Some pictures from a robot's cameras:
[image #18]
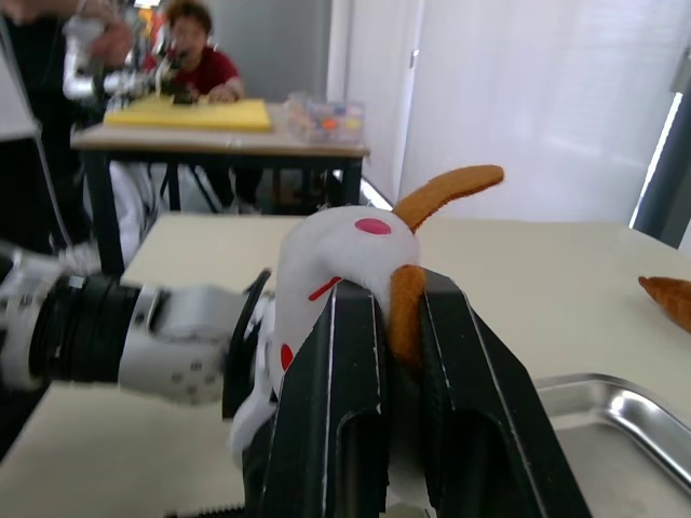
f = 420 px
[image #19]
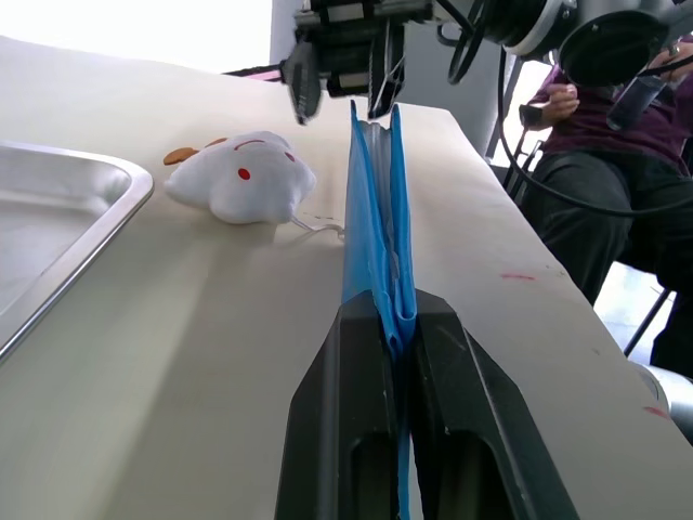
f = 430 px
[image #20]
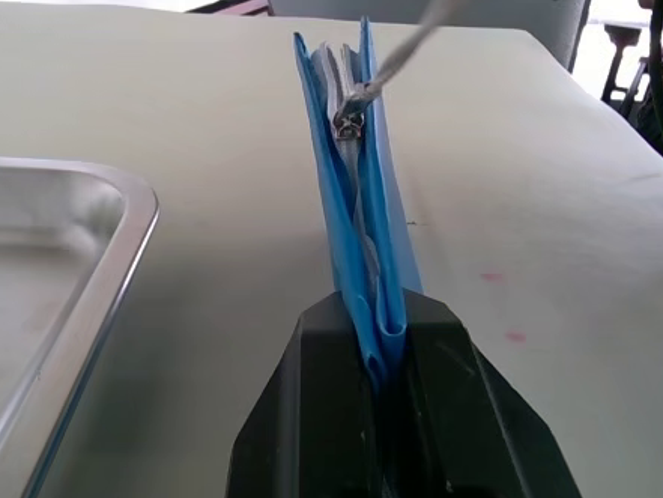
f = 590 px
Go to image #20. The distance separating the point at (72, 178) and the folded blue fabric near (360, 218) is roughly 16.3cm.
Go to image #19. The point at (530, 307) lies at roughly 22.3cm from the camera.
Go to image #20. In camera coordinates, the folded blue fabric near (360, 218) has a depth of 9.5cm.
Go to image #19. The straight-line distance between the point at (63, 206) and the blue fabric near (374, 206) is 22.9cm.
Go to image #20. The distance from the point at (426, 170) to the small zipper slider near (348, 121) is 20.0cm.
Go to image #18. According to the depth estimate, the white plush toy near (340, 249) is 9.3cm from the camera.
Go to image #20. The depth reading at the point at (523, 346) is 18.8cm.
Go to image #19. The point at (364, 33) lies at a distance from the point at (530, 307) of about 17.3cm.
